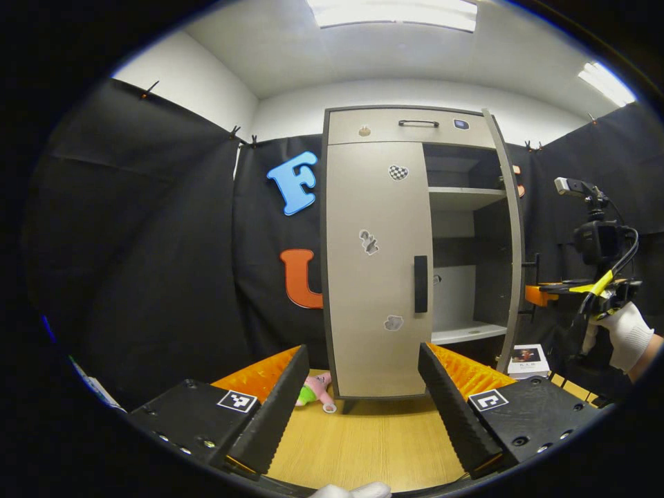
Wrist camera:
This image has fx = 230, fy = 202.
**Which one is more distant from the lens: the spot at x=541, y=187 or the spot at x=368, y=270?**
the spot at x=541, y=187

**The spot at x=241, y=237 is how far from the camera?**
103.0 centimeters

**Where along the depth axis is the spot at x=214, y=151, counting from the camera?**
86.4 centimeters

**Under 100 centimeters from the camera, the spot at x=355, y=120?**
yep

**Relative to the camera, is the spot at x=220, y=355 farther off than the spot at x=501, y=293?**
yep

**what's the real distance the spot at x=355, y=120 to the spot at x=501, y=293**
69.6 centimeters

